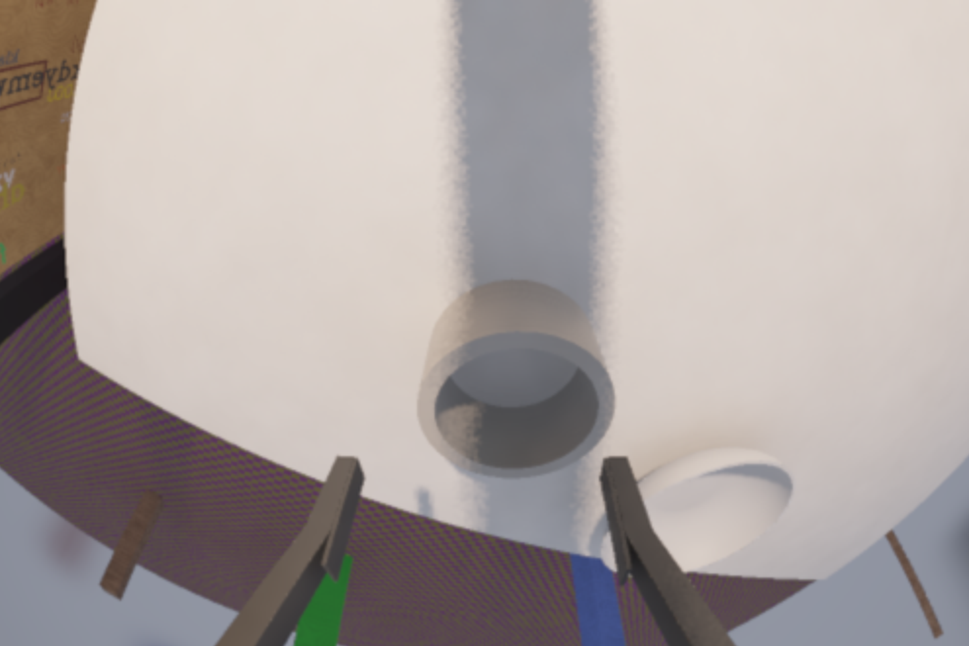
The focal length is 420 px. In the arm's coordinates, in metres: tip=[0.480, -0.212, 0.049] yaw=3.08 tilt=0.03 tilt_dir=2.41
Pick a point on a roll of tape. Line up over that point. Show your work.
Roll of tape: at (525, 427)
Spot straight below the gripper: (483, 318)
Gap right in the image ≈ 0.021 m
Gap up in the image ≈ -0.061 m
Image right, in the arm's axes = (cos(yaw), sin(yaw)) = (cos(3.08), sin(3.08)) = (-0.998, 0.062)
Image up, in the arm's axes = (-sin(yaw), cos(yaw)) = (-0.062, -0.998)
Move = gap right × image right + gap up × image up = 0.021 × (-0.998, 0.062) + (-0.061) × (-0.062, -0.998) = (-0.017, 0.062) m
New position = tip + move = (0.480, -0.212) + (-0.017, 0.062) = (0.463, -0.150) m
Distance to move = √((-0.017)² + 0.062²) = 0.064 m
Lined up before the move (within 0.02 m)? 0.064 ≥ 0.02, so no
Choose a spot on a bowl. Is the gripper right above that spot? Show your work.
Bowl: at (713, 504)
Spot straight below the gripper: (483, 318)
Gap right in the image ≈ 0.191 m
Gap up in the image ≈ -0.185 m
Image right, in the arm's axes = (cos(yaw), sin(yaw)) = (cos(3.08), sin(3.08)) = (-0.998, 0.062)
Image up, in the arm's axes = (-sin(yaw), cos(yaw)) = (-0.062, -0.998)
Move = gap right × image right + gap up × image up = 0.191 × (-0.998, 0.062) + (-0.185) × (-0.062, -0.998) = (-0.179, 0.196) m
New position = tip + move = (0.480, -0.212) + (-0.179, 0.196) = (0.301, -0.016) m
Distance to move = √((-0.179)² + 0.196²) = 0.265 m
Lined up (within 0.02 m)? 0.265 ≥ 0.02, so no
